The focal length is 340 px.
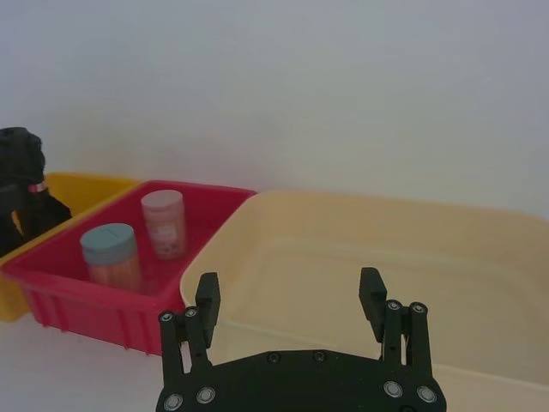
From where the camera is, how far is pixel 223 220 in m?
0.493

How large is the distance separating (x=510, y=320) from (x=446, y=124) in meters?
0.218

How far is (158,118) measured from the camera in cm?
47.9

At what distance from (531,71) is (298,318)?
0.346 metres

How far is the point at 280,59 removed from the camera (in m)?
0.403

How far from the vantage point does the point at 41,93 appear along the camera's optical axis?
51.3cm

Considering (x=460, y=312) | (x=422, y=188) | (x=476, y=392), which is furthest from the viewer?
(x=422, y=188)

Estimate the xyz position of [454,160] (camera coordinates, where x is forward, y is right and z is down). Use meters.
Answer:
(0.395, 0.210, -0.054)

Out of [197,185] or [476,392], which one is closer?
[476,392]

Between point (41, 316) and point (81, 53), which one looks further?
point (81, 53)

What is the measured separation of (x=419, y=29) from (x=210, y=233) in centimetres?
36.2

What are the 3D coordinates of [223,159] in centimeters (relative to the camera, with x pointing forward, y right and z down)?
(47.9, -7.4, -6.7)

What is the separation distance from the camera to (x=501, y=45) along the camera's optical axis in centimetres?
33.6

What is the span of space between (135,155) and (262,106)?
0.723 ft

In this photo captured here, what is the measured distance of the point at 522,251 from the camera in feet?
1.279

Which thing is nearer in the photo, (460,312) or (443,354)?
(443,354)

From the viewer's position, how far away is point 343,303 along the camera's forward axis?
371 millimetres

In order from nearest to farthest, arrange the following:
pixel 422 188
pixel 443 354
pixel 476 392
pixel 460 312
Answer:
pixel 476 392, pixel 443 354, pixel 460 312, pixel 422 188

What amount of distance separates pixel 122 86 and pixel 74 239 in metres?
0.229

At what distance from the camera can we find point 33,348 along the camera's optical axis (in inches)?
12.44

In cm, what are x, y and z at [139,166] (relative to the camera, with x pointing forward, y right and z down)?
(52.2, -21.2, -6.2)

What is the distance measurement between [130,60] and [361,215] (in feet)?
1.222

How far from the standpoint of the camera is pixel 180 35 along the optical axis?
422 millimetres
